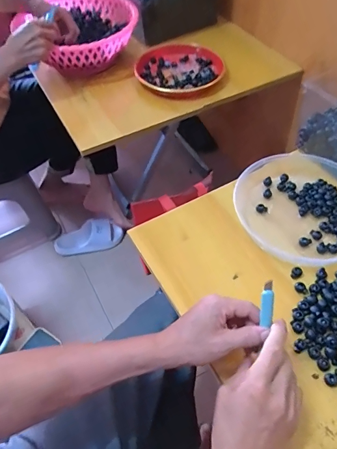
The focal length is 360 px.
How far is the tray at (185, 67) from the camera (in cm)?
91.7
